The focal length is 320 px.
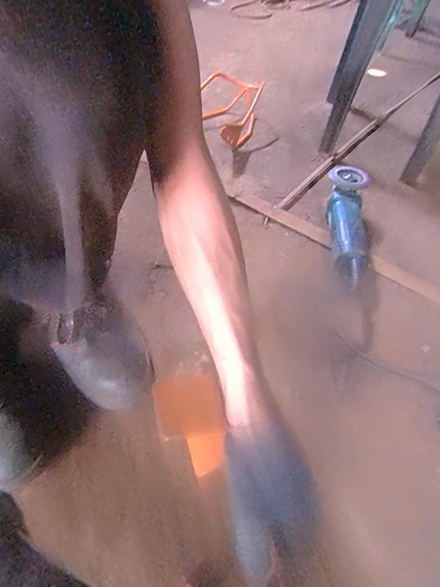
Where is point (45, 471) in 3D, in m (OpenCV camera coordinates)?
(-0.199, 0.204, 0.363)

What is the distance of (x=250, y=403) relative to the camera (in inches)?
10.57

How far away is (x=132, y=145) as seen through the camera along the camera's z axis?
0.250m

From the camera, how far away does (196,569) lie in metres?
0.332

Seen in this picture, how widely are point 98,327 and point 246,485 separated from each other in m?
0.276

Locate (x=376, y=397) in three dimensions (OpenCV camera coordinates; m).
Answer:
(0.232, 0.155, 0.470)

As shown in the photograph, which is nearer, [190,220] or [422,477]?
[190,220]

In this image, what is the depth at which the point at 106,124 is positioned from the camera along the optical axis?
24.4 cm

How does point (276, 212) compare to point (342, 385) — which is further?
point (276, 212)

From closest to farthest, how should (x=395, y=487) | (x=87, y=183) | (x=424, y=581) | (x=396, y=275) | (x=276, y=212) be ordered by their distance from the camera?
(x=87, y=183) → (x=424, y=581) → (x=395, y=487) → (x=396, y=275) → (x=276, y=212)

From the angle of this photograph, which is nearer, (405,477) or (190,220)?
(190,220)

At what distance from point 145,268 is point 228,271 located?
0.348 meters

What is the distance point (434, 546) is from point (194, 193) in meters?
0.452

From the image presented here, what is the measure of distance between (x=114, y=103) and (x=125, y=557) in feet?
1.415

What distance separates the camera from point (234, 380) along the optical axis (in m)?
0.272

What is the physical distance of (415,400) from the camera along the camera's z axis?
18.18 inches

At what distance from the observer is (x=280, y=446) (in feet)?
0.841

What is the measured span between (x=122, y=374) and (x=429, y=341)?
506 mm

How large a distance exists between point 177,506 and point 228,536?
64 millimetres

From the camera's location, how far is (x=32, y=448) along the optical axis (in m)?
0.368

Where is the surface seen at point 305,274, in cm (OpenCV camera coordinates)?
(16.8, -3.7, 62.4)

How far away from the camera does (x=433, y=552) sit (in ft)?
1.133

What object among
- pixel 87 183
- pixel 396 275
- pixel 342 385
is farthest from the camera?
pixel 396 275
